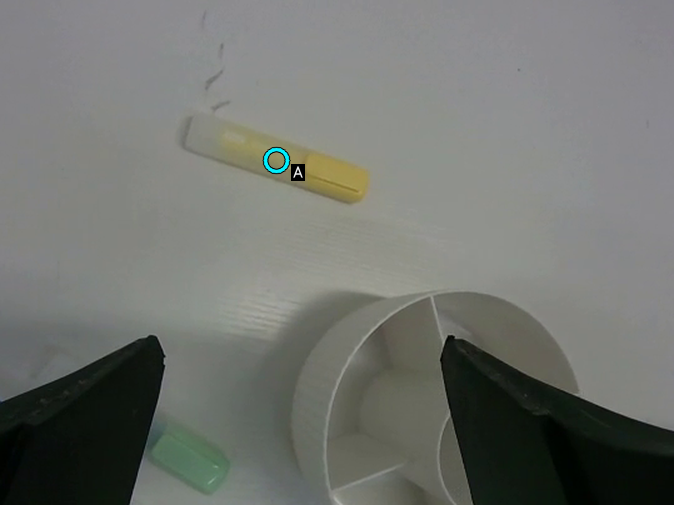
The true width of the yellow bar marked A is 1.0 in.
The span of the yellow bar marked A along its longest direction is 4.7 in.
